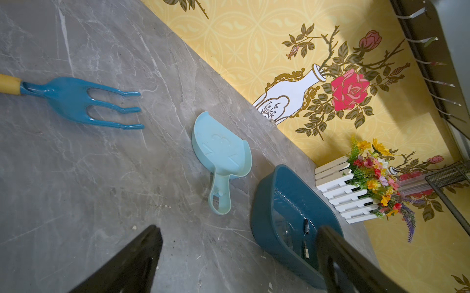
the dark teal storage box at pixel column 286, row 202 L-R distance from jaws (centimeters; count right as positive) = +12.6
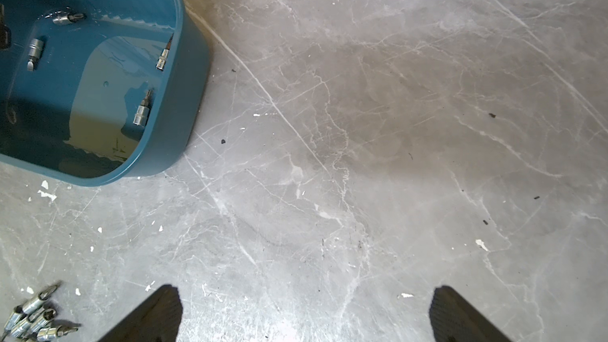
the dark teal storage box at pixel column 48, row 119 L-R distance from jaws (centimeters; use signs: + is right) = -27.1
